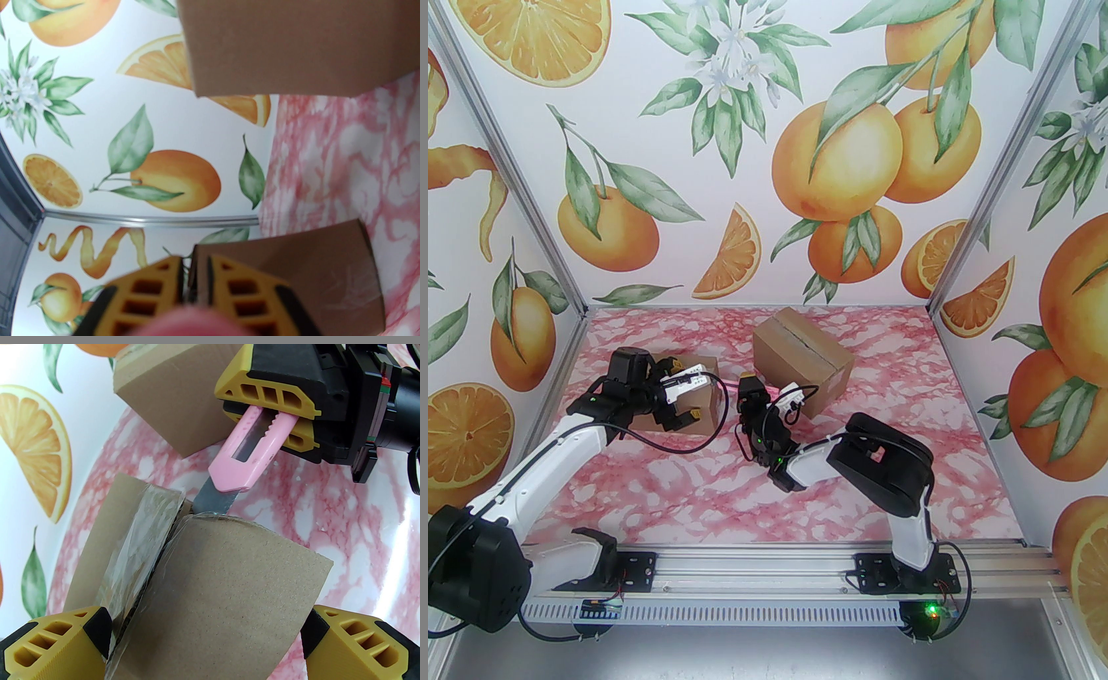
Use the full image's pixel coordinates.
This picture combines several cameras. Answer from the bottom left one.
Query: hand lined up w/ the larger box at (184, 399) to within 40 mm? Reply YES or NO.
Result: NO
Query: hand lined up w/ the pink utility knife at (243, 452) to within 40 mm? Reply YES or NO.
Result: NO
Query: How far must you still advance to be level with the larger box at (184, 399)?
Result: 8.0 in from the fingertips.
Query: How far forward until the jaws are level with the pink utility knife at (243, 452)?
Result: Something like 1.7 in.
